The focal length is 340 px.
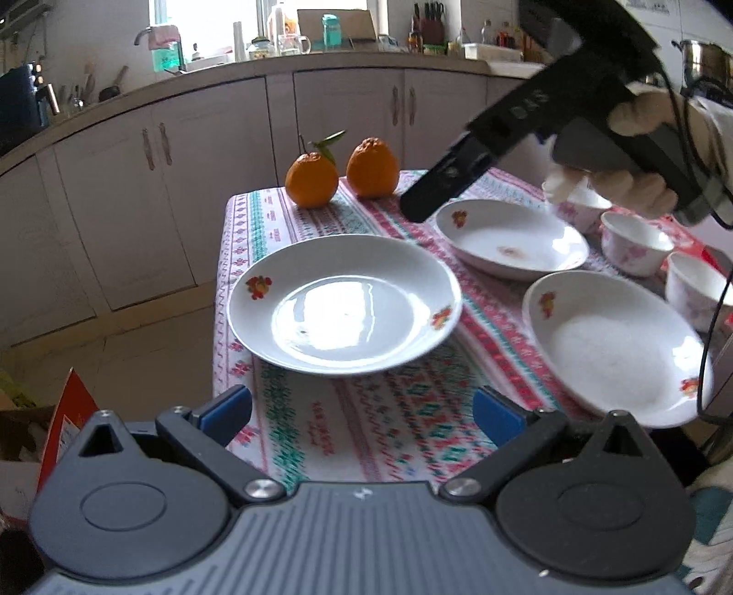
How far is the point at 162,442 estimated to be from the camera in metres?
0.081

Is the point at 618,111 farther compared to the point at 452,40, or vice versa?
the point at 452,40

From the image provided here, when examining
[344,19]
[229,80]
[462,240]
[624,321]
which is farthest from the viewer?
[344,19]

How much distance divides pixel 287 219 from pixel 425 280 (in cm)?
25.2

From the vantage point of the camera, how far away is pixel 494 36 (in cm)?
110.6

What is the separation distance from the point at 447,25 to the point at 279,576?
1827 mm

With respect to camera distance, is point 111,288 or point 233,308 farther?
point 111,288

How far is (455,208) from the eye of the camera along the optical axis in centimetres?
40.2

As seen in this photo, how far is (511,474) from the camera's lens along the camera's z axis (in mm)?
63

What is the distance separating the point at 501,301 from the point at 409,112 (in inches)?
40.79

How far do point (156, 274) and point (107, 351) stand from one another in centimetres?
37.3

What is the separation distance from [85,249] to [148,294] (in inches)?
11.99

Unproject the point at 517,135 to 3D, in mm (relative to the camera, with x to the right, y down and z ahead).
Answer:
(70, -78, 130)

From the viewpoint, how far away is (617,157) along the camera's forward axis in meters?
0.147

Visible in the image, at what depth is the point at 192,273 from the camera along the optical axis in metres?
1.123

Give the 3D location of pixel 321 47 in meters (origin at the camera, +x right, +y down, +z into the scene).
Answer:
(-0.173, -1.077, 1.104)

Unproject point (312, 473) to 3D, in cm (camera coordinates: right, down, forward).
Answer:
(-2.9, 9.3, 17.6)

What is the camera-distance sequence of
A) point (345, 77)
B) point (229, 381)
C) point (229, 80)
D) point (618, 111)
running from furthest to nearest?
point (345, 77) > point (229, 80) > point (229, 381) > point (618, 111)

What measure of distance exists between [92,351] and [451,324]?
4.598ft

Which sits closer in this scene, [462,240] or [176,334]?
[462,240]

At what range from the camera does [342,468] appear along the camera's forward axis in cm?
17.7

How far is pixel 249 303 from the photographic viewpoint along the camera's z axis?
0.268 metres

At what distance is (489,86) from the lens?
3.506 feet
